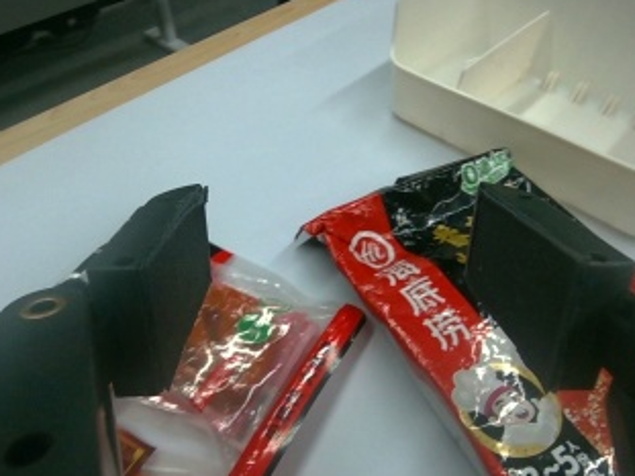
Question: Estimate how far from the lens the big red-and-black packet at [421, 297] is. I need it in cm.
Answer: Approximately 21.7 centimeters.

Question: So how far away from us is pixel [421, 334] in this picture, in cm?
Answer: Approximately 20.4 centimeters.

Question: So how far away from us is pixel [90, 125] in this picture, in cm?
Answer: Approximately 36.0 centimeters.

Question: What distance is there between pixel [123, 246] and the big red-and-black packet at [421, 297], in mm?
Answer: Approximately 164 millimeters.

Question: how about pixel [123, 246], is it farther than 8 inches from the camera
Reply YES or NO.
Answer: NO.

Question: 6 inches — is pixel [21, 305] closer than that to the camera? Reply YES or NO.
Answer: YES.

